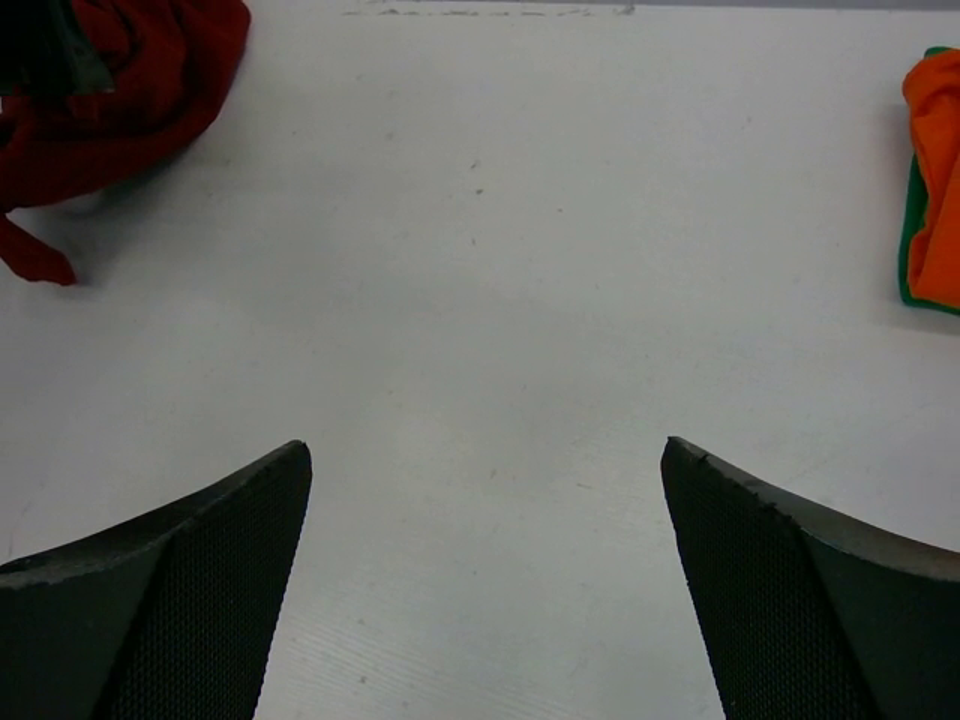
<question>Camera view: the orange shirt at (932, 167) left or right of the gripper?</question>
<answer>right</answer>
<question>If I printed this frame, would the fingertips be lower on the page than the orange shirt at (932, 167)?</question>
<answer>yes</answer>
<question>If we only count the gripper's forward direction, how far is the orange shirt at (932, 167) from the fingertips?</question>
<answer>approx. 0.260 m</answer>
